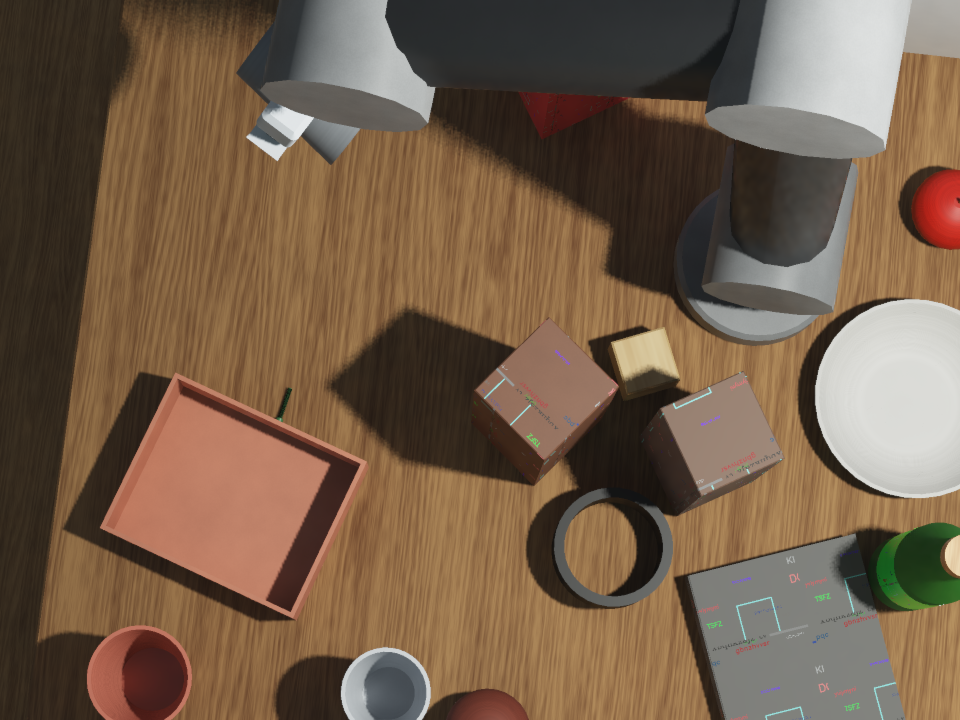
### Camera distance of the box at (541,401) in meters? Leave out the unit.
1.8

### quick check: the bowl at (895,398) or the surface at (399,98) closer to cam?
surface at (399,98)

### depth from camera for the block at (643,364)
Measure in meters. Leave out the unit.
1.9

### Using depth, how far is the block at (643,364) from the box at (541,401) in meters? Leave out the unit.
0.2

### So how far away from us is the surface at (575,352) in this picture in meters? Leave out the unit.
1.8

